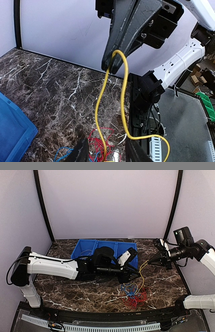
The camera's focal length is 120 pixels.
Question: please estimate depth for the point at (114, 81)
Answer: 20.5 inches

Question: Can you tell how far the point at (74, 74) is from the camera?
Answer: 19.3 inches

Question: How far off is the point at (103, 79) from the point at (125, 52)?
Answer: 17.0 inches

Question: what depth is the point at (45, 25) at
Answer: 20.0 inches

Question: Is the gap between the camera and the point at (125, 52) smaller than 7.4 inches? (yes/no)
Answer: yes

Question: Compute the depth of the point at (103, 79) in camera coordinates.
Answer: 20.2 inches

